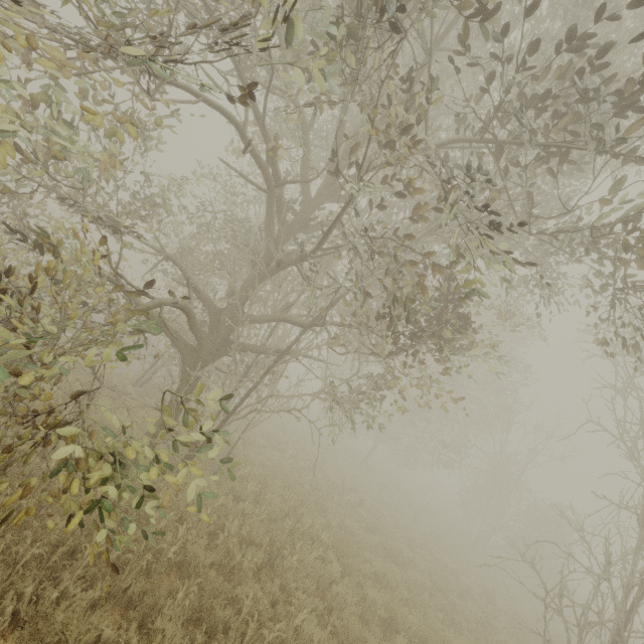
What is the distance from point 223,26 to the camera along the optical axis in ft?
6.56

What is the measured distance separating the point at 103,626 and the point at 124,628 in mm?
238

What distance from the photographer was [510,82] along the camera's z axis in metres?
3.66

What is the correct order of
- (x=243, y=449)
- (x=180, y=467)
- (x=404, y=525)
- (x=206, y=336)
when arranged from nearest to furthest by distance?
(x=180, y=467) → (x=206, y=336) → (x=243, y=449) → (x=404, y=525)

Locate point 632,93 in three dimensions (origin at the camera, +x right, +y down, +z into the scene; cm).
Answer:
(333, -245, 345)

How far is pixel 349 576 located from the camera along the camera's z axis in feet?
26.9

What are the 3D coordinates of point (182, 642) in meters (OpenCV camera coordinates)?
(-1.77, 4.06, 4.08)

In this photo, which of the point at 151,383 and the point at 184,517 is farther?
the point at 151,383

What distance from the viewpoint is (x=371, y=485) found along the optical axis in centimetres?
1930

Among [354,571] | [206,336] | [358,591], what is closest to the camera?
[206,336]

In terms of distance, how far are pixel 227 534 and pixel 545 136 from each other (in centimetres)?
809

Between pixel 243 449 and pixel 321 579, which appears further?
pixel 243 449

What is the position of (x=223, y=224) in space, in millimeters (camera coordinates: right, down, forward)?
(-2897, -2867, 9508)

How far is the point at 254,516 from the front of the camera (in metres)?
7.17

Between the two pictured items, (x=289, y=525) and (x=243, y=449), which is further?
(x=243, y=449)

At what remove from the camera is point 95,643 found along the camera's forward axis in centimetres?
380

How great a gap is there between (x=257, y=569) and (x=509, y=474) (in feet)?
72.8

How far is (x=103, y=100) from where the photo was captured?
82.5 inches

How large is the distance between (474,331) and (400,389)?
1.65 m

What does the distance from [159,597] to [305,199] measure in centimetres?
745

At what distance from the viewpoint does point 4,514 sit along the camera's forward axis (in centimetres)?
261

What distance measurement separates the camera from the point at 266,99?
524cm
